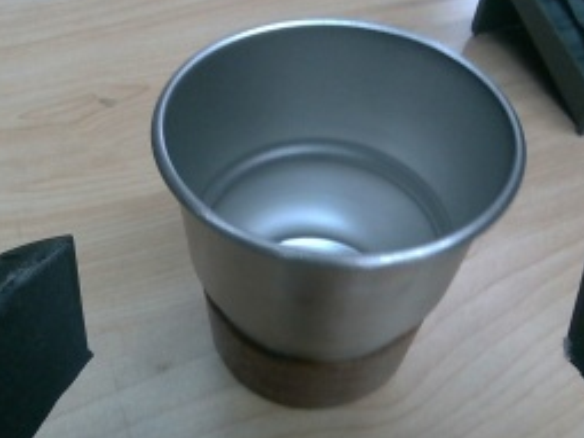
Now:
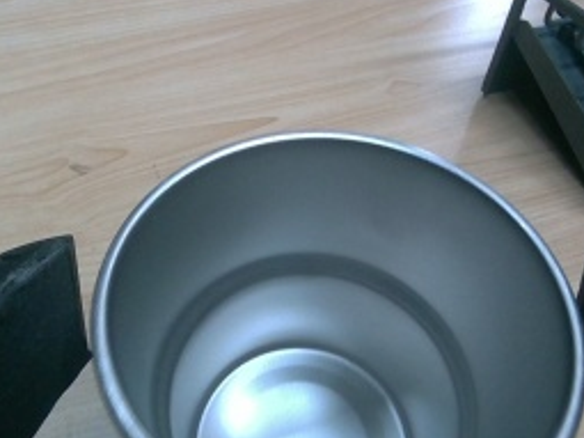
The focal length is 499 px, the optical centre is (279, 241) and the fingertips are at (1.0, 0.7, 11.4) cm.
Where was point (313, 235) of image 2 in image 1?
[314, 118]
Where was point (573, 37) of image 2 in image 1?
out of view
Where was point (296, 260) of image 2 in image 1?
[302, 147]
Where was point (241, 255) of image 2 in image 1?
[255, 135]
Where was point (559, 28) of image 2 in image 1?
out of view
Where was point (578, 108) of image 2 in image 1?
[556, 37]
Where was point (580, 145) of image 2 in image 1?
[558, 70]
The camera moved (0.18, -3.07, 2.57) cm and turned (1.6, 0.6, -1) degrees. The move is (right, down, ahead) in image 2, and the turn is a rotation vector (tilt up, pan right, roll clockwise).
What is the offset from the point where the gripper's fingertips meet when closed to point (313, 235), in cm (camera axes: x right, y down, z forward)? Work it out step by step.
Same point in image 1: (314, 118)
Lens distortion: small
Without the rotation = (314, 118) rotated by (-1.6, -0.6, 1) degrees = (311, 133)
Parallax in y = 133 - 235 = -102 px
Pixels from centre = 133 - 241 = -108 px
Depth = (focal length × move down - pixels from centre × move ahead) / parallax = (499 × (-3.07) - (-108) × 2.57) / (-102) = (-1531.93 - (-277.56)) / (-102) = -1254.37 / (-102) = 12.3 cm
Right of the camera = (x - centre x) × depth / focal length = (313 - 279) × 12.3 / 499 = 0.8 cm
Down from the camera = (y - centre y) × depth / focal length = (235 - 241) × 12.3 / 499 = -0.1 cm
Offset = (right, down, depth) - fingertips = (0.8, -0.1, 12.3) - (1.0, 0.7, 11.4) = (-0.2, -0.8, 0.9) cm
Is that point where the fingertips would close? maybe
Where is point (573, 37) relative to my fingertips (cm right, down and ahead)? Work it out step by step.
Same point in image 1: out of view, so can't triangulate
Depth ≈ 22.0 cm
Right of the camera ≈ 13.1 cm
Down from the camera ≈ -9.1 cm
Offset = (right, down, depth) - fingertips = (13.1, -9.1, 22.0) - (1.0, 0.7, 11.4) = (12.1, -9.8, 10.6) cm
Is that point where the fingertips would close? no
